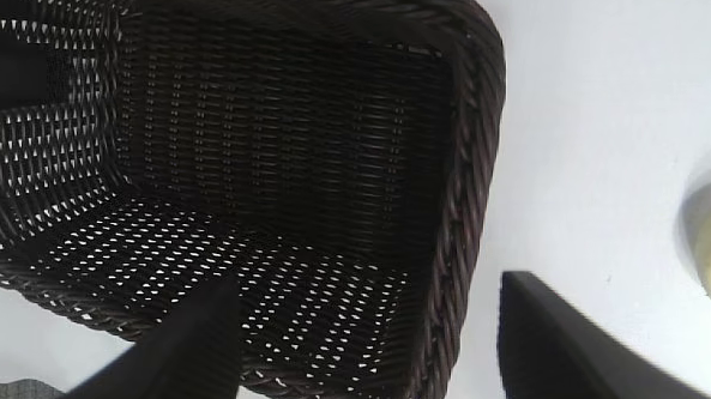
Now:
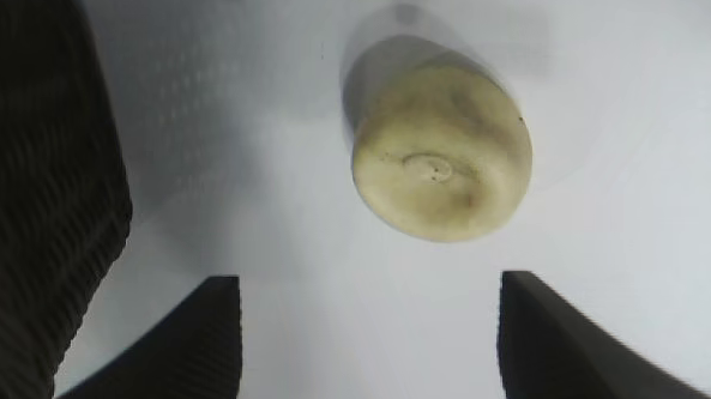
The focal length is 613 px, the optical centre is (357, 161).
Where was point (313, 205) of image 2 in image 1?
[627, 285]
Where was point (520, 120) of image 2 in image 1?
out of view
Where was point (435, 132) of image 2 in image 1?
out of view
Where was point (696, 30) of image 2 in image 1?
out of view
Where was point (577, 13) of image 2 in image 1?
out of view
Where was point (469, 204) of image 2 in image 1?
out of view
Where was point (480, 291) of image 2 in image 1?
out of view
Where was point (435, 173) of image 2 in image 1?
out of view
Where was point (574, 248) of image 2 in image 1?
out of view
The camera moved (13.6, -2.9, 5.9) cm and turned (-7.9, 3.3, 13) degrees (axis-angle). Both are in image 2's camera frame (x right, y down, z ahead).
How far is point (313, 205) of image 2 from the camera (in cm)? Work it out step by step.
Match in image 1: (627, 285)
Lens distortion: small
Corrected for the turn = (627, 285) rotated by (7.9, -3.3, -13) degrees = (594, 140)
Shift in x = 594 − 313 = 281 px
Pixels from centre = 594 − 357 = 237 px
Depth = (focal length × move right − pixels from centre × move ahead) ÷ shift = (613 × 13.6 − 237 × 5.9) ÷ 281 = (8336.8 − 1398.3) ÷ 281 = 6938.5 ÷ 281 = 24.7 cm
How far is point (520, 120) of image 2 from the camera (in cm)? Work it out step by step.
Match in image 1: out of view, so can't triangulate
Depth by eye ≈ 21.1 cm
